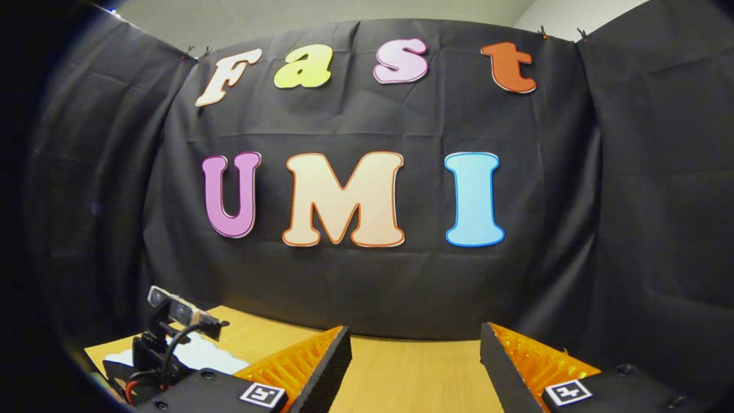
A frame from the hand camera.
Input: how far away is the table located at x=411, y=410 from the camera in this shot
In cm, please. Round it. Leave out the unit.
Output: 39
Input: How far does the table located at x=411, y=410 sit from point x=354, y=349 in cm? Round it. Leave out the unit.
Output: 31
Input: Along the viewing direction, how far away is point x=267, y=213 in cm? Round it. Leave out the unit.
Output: 81
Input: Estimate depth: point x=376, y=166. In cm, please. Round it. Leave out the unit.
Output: 79
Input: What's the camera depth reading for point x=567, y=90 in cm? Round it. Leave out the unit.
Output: 71
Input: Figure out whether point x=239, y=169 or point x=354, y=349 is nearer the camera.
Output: point x=354, y=349
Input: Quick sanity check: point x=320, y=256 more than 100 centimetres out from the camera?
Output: No.
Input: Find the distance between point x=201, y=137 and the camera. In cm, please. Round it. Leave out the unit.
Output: 90
